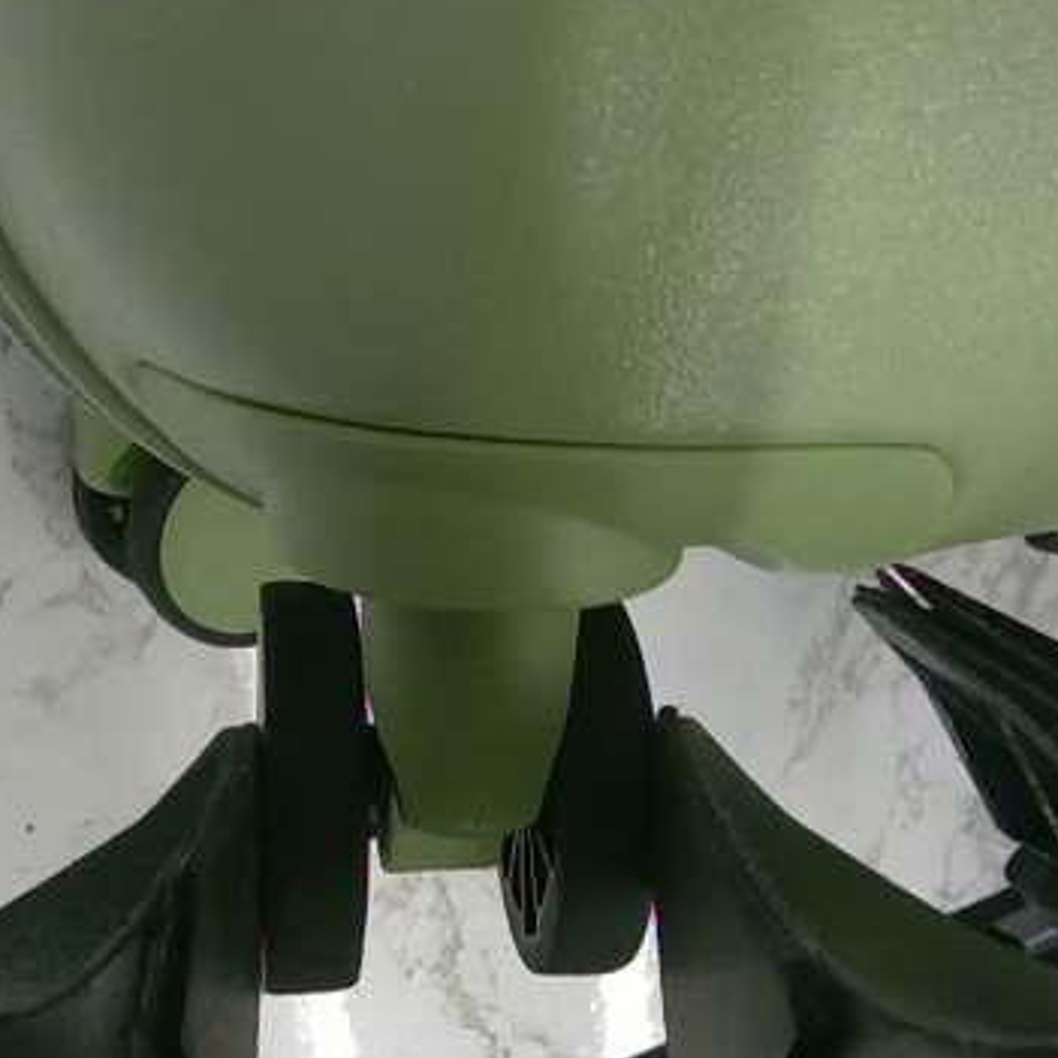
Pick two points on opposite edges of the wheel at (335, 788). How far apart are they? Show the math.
Real size ≈ 1.3 cm
Endpoints: (263, 788), (378, 788)
Size in pixels = 378 - 263 = 115 px
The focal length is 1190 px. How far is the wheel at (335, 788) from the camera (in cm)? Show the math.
Distance from the camera = focal length * real size / size in pixels = 1190 * 1.3 / 115 = 13.5 cm
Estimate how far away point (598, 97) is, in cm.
8.4
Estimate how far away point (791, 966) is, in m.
0.076
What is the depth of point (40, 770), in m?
0.314
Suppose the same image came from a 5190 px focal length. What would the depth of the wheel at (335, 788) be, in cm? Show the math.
Distance from the camera = focal length * real size / size in pixels = 5190 * 1.3 / 115 = 58.7 cm
